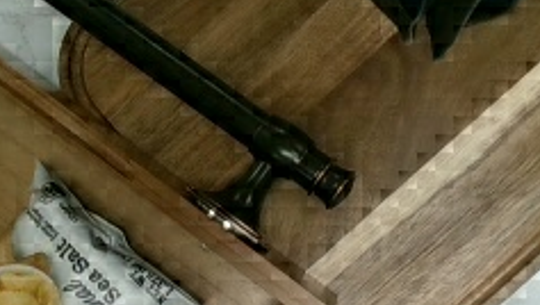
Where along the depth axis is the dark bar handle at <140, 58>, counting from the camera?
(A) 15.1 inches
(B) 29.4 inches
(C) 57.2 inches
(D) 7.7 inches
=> (A) 15.1 inches
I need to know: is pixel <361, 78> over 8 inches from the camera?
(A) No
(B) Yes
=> (B) Yes
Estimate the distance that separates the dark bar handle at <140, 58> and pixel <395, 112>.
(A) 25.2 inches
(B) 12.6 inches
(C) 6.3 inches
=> (C) 6.3 inches
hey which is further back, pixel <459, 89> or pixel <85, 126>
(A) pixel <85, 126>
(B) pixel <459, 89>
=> (B) pixel <459, 89>
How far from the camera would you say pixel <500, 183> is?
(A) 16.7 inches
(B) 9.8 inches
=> (A) 16.7 inches
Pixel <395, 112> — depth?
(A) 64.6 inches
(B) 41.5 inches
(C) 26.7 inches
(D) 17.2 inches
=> (D) 17.2 inches
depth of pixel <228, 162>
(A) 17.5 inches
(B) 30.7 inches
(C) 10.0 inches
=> (A) 17.5 inches
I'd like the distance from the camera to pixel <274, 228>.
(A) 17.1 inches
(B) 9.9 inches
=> (A) 17.1 inches
